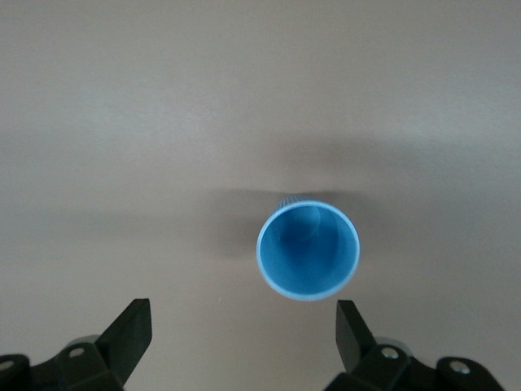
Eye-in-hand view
Does the cup lie closer than 12 centimetres to the tips of the claw?
(A) No (B) Yes
Answer:
A
